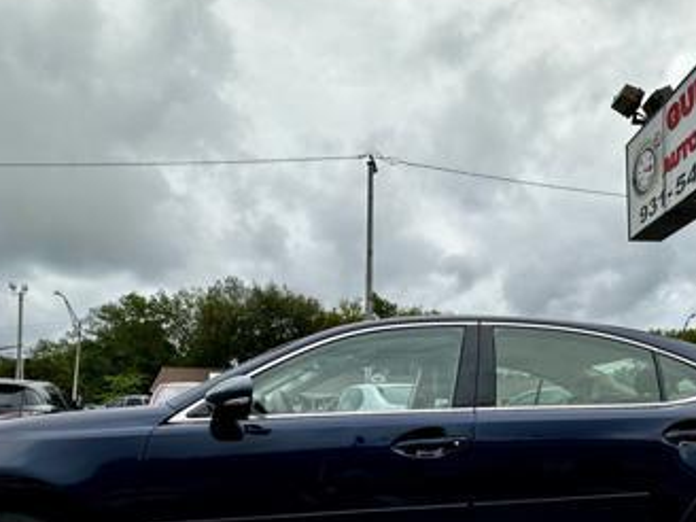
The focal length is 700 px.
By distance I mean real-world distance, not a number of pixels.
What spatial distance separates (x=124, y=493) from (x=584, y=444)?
1.87 metres

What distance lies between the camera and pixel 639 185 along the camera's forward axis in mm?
11253

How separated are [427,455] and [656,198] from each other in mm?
9088

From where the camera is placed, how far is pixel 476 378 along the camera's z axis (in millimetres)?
3013

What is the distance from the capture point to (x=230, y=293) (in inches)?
2701

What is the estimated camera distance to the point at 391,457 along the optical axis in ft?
8.98

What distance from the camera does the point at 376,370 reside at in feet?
10.2

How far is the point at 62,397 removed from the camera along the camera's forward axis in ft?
28.4

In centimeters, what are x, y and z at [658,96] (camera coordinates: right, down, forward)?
(475, -248, 1053)

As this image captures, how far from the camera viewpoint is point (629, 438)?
2.83 metres

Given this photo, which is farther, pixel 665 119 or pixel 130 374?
pixel 130 374

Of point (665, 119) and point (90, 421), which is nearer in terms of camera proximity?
point (90, 421)

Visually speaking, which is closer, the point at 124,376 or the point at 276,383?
the point at 276,383

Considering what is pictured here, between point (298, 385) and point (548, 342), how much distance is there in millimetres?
1178

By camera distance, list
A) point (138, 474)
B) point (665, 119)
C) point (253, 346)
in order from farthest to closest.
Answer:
point (253, 346)
point (665, 119)
point (138, 474)

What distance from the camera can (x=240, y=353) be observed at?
61.2 meters

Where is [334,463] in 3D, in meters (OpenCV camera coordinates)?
(-0.05, 0.81, 2.73)

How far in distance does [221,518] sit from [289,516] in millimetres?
263

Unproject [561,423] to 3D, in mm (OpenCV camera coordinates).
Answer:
(912, 697, 2855)

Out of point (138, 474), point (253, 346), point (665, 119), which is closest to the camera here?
point (138, 474)

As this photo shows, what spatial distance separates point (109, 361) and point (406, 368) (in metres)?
78.7

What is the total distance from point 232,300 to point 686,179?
6034 cm

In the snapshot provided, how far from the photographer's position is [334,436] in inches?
109
